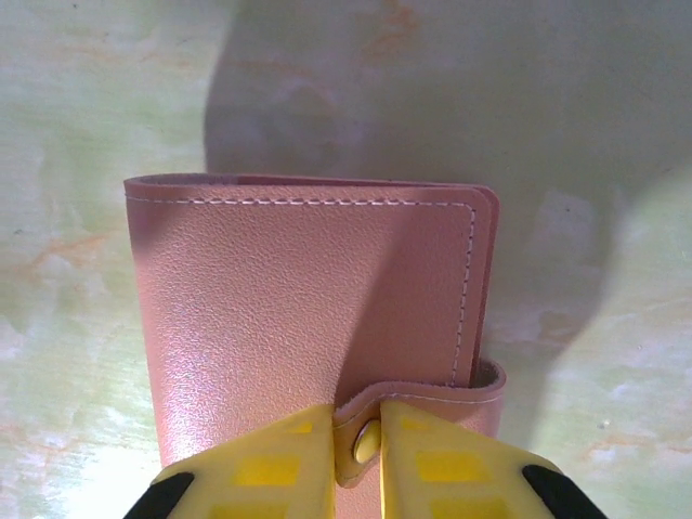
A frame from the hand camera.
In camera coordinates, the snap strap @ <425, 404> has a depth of 0.089 m.
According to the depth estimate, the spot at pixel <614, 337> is 0.102 m from the camera.
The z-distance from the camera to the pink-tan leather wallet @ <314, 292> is 0.085 m.
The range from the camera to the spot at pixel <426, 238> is 0.081 m.
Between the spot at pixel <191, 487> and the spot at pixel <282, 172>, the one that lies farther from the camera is the spot at pixel <282, 172>.
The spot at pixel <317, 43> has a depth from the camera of 0.088 m.
